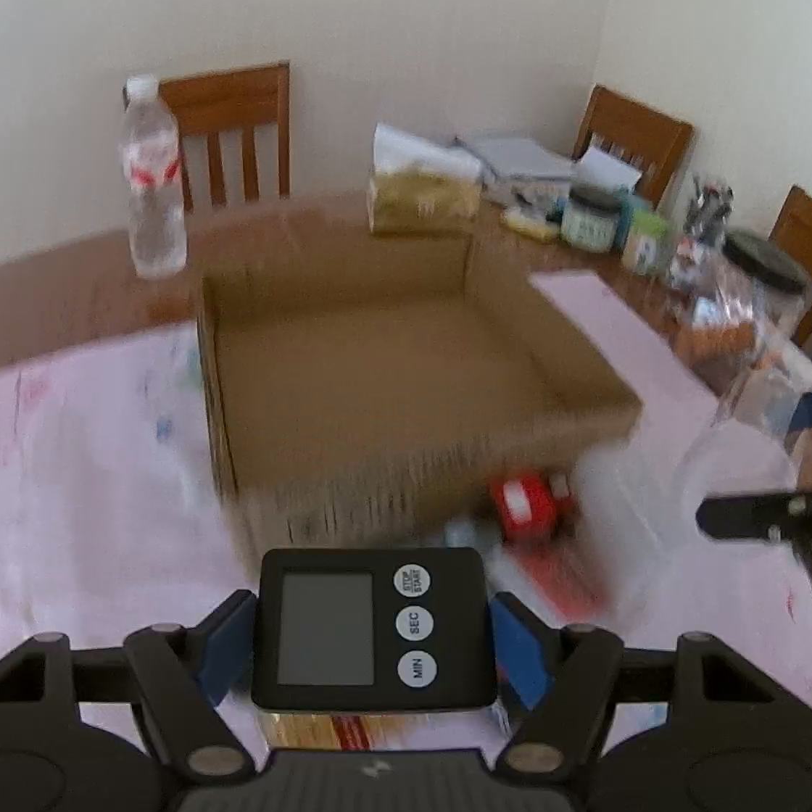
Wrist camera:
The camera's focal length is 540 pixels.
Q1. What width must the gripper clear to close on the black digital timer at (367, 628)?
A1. 2.3 in

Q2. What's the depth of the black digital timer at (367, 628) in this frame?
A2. 5.1 in

